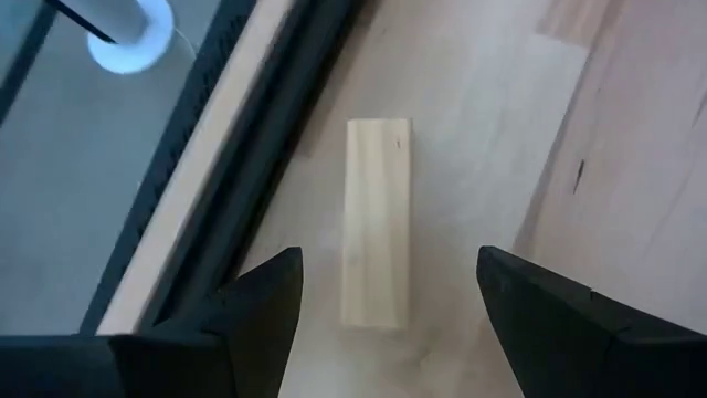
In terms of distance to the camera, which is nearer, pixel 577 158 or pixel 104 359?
pixel 104 359

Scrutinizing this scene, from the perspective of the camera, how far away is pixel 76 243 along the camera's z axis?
15.9 cm

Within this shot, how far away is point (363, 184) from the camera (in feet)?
0.410

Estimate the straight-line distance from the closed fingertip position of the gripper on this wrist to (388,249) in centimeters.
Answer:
1.1

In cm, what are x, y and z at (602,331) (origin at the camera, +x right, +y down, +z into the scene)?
(4.1, 2.2, 5.9)

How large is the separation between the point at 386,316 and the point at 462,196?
0.172ft

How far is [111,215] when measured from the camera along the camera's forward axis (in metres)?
0.159

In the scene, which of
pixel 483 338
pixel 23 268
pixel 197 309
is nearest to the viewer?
pixel 197 309

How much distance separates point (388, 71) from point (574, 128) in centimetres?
7.4

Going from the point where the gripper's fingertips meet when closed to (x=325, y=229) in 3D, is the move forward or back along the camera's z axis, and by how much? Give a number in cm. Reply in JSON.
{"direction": "forward", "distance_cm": 2.9}

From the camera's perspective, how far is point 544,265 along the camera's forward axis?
0.417ft

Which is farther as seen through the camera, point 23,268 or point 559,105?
point 23,268

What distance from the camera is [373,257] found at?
0.121 metres

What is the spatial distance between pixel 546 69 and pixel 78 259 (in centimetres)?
21.1

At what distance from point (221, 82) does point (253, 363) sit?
0.107 m

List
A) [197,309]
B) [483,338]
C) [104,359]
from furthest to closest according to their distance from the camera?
[483,338] → [197,309] → [104,359]

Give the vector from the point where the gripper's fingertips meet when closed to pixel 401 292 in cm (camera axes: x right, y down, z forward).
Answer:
(0.5, 1.0, 0.8)

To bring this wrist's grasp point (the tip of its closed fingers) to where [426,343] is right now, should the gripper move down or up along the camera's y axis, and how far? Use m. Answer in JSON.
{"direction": "down", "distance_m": 0.031}

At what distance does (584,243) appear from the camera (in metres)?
0.126

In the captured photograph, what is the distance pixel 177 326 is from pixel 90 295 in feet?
0.417

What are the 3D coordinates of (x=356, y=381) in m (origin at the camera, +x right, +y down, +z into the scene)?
(0.000, 0.065, 0.130)

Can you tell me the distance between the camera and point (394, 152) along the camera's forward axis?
12.5cm

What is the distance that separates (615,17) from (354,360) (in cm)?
16.3

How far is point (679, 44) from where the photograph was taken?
0.431 feet

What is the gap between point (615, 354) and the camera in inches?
2.24

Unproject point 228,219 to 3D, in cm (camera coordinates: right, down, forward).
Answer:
(-4.7, 0.6, 13.1)
